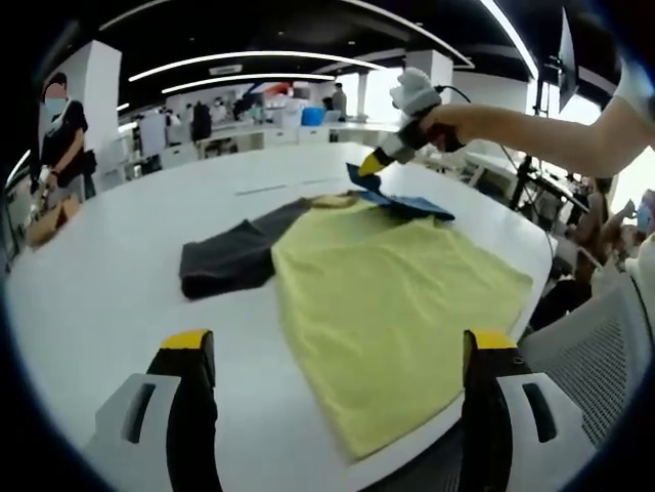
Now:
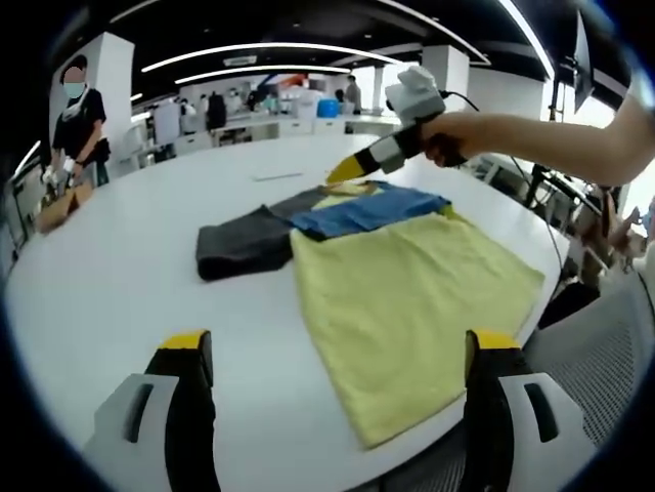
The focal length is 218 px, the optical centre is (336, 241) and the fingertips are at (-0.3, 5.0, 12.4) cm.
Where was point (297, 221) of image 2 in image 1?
[279, 236]
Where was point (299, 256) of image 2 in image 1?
[281, 272]
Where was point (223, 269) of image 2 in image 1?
[206, 286]
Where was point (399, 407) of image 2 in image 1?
[384, 420]
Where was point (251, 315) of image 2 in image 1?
[234, 332]
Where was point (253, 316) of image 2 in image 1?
[236, 333]
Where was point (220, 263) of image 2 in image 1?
[203, 280]
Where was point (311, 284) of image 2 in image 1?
[293, 300]
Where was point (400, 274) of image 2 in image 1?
[382, 286]
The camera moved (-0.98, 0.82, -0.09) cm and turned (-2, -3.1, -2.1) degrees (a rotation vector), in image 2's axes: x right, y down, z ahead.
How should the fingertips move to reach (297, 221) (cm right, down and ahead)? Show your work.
Same point in image 1: (279, 236)
Lens distortion: small
With the camera's turn undone = (279, 236) rotated by (2, 3.1, 2.1) degrees = (292, 227)
Shift in y = 227 − 221 = 6 px, too small to triangulate
Depth by eye ≈ 33.6 cm
Right of the camera ≈ -6.2 cm
Down from the camera ≈ -3.1 cm
From the fingertips = (right, down, depth) − fingertips = (-6.2, -3.1, 33.6) − (-0.3, 5.0, 12.4) = (-5.9, -8.1, 21.2) cm
Between the fingers? no
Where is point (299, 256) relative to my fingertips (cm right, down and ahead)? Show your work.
Same point in image 1: (281, 272)
Lens distortion: small
With the camera's turn undone = (281, 272) rotated by (2, 3.1, 2.1) degrees = (293, 262)
Shift in x = 293 − 299 = -6 px, too small to triangulate
Depth by eye ≈ 26.9 cm
Right of the camera = (x − centre x) × depth / focal length = (299 − 336) × 26.9 / 218 = -4.6 cm
Down from the camera = (y − centre y) × depth / focal length = (256 − 241) × 26.9 / 218 = 1.9 cm
From the fingertips = (right, down, depth) − fingertips = (-4.6, 1.9, 26.9) − (-0.3, 5.0, 12.4) = (-4.3, -3.1, 14.5) cm
Between the fingers? no
